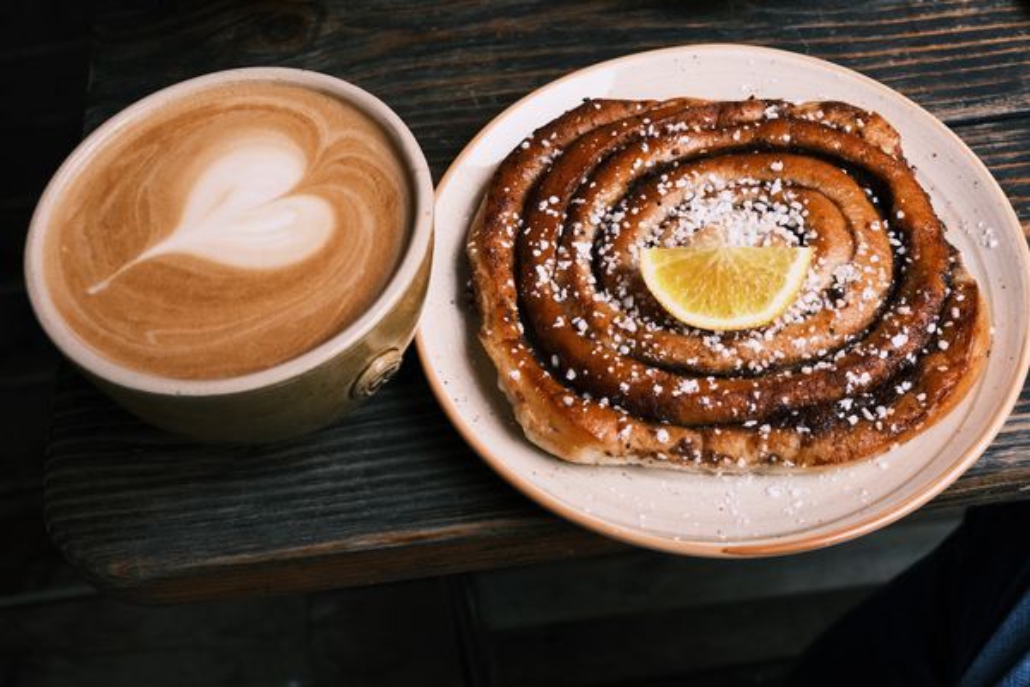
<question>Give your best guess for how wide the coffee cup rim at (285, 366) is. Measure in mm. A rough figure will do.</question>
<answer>That'd be about 109 millimetres.</answer>
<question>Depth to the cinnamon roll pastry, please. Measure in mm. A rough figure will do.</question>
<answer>About 518 millimetres from the camera.</answer>
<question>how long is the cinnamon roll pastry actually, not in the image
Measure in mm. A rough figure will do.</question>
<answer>Looks like 148 millimetres.</answer>
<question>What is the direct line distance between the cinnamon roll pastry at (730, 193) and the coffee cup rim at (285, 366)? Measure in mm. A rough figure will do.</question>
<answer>That's roughly 156 millimetres.</answer>
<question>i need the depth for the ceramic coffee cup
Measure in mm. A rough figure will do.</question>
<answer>Depth: 438 millimetres.</answer>
